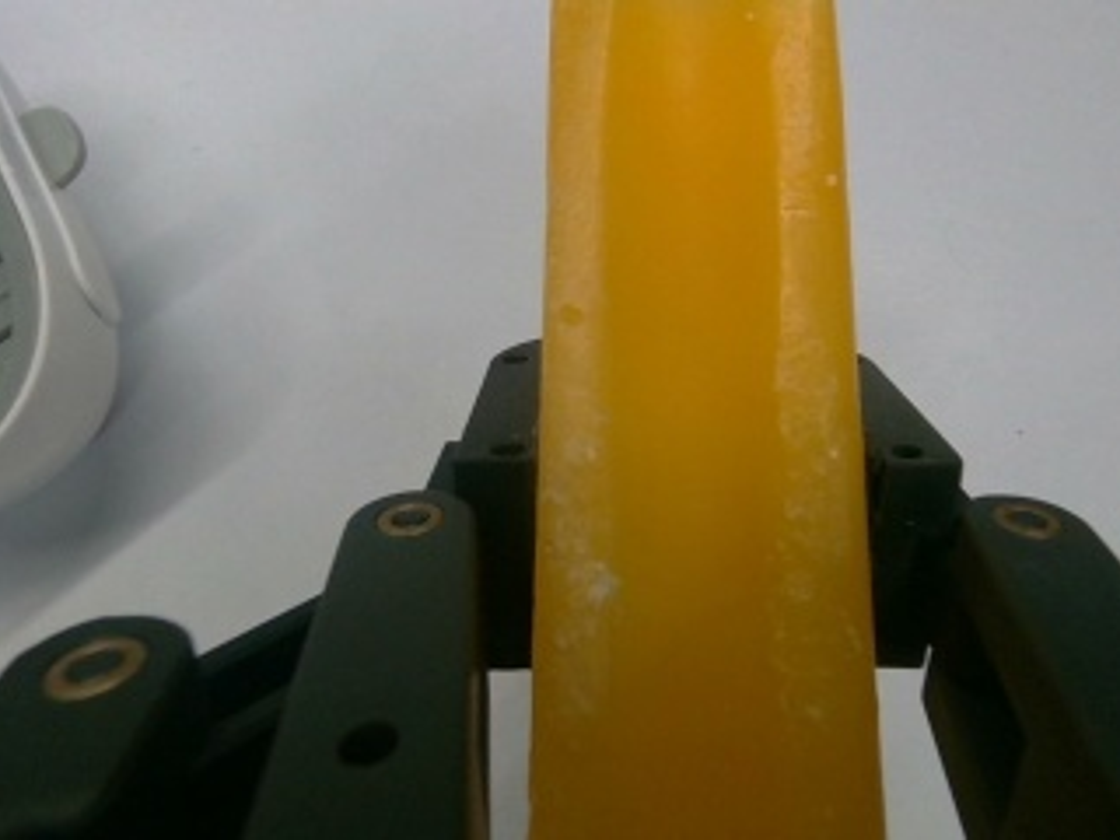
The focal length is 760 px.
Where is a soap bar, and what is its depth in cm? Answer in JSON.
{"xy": [705, 708], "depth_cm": 6.9}
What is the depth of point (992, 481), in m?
0.21
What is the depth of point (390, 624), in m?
0.06
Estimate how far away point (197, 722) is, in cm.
6.2
